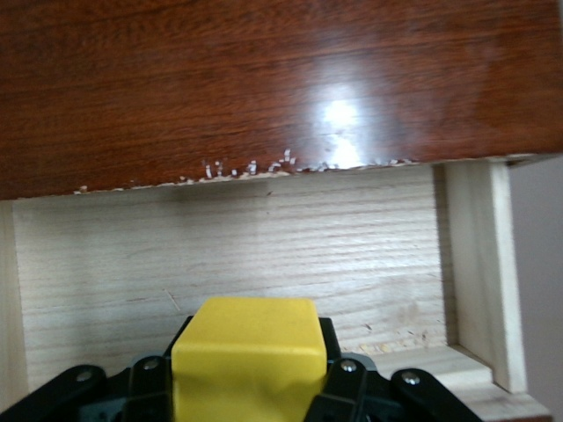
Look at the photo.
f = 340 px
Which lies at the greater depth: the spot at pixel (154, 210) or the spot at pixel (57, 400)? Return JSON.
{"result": "spot at pixel (154, 210)"}

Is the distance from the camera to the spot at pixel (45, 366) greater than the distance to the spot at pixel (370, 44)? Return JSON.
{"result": true}

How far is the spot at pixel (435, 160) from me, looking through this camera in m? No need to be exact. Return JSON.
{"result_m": 0.16}

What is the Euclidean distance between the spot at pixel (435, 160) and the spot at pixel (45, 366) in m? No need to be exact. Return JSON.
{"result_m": 0.28}

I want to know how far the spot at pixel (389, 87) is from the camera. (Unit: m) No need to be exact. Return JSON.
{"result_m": 0.16}

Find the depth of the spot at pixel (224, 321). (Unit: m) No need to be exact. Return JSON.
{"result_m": 0.13}

